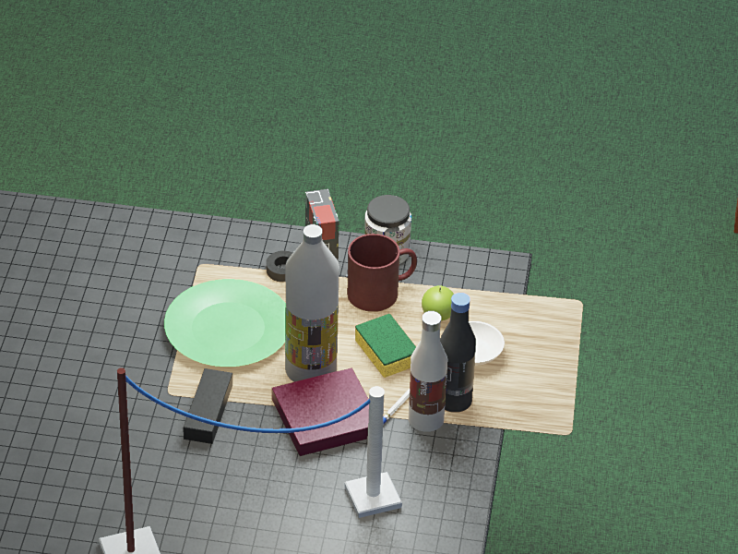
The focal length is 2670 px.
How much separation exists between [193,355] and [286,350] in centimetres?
16.5

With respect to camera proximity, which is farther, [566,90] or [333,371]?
[566,90]

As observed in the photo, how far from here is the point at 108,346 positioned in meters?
4.551

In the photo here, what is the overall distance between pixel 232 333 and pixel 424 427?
0.394 m

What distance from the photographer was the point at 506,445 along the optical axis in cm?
537.6

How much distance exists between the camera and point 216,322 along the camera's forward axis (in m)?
4.593

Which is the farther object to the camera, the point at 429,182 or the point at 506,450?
the point at 429,182

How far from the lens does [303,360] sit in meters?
4.450

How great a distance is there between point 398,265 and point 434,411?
32.7cm

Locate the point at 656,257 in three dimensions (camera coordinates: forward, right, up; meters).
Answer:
(5.802, 0.624, 0.043)

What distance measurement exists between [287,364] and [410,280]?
32.4 cm

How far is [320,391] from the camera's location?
4.443 metres

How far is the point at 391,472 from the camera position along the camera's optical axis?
4351 millimetres

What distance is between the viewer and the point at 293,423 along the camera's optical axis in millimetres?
4387

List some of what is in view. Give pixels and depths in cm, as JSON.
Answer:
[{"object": "block", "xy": [208, 405], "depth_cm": 440.9}, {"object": "mug", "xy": [375, 271], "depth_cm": 456.4}]

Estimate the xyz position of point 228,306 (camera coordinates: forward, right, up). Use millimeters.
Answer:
(4624, -243, -50)

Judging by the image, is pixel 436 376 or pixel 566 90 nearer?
pixel 436 376

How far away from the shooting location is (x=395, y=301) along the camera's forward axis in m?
4.644
